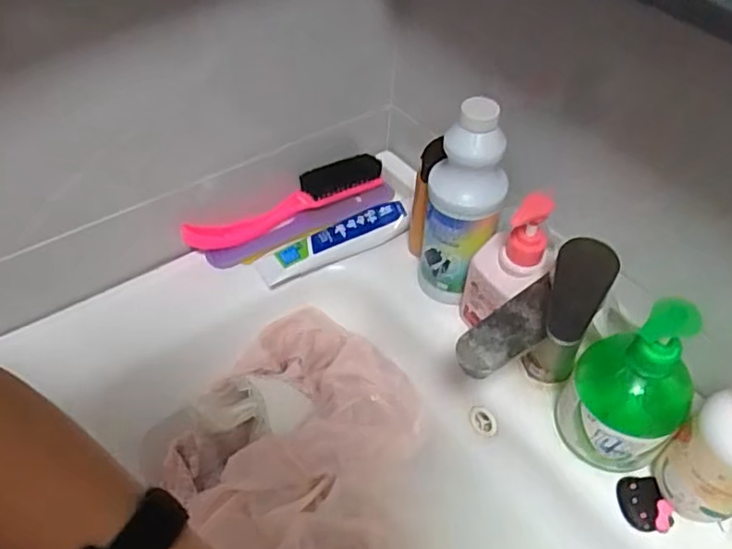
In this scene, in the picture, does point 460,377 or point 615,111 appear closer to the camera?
point 615,111

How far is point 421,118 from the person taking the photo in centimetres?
64.8

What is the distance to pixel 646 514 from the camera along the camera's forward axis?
0.475 meters

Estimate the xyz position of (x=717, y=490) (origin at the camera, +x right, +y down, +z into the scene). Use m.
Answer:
(0.236, 0.145, 0.422)

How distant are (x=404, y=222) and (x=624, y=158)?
21.9 cm

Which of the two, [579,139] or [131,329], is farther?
[131,329]

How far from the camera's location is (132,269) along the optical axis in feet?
1.930

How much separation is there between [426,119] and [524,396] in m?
0.296

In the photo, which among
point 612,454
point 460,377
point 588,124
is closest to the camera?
point 612,454

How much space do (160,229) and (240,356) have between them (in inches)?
5.51

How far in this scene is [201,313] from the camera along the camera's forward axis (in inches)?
23.61

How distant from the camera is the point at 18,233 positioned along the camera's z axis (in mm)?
505

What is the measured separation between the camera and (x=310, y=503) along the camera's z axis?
506 mm

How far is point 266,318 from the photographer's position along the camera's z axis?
24.11 inches

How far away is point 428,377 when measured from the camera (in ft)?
1.933

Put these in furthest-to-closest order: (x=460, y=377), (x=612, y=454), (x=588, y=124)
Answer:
1. (x=460, y=377)
2. (x=588, y=124)
3. (x=612, y=454)

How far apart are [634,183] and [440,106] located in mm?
214

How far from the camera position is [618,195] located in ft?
1.670

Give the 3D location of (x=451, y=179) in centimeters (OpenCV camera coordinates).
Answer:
(6.9, -7.6, 50.5)

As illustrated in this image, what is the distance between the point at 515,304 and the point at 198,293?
1.003 feet

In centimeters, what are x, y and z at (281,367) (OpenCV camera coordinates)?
(-8.2, 9.0, 61.1)

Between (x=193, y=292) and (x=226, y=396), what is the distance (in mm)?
105

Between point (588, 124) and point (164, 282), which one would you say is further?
point (164, 282)
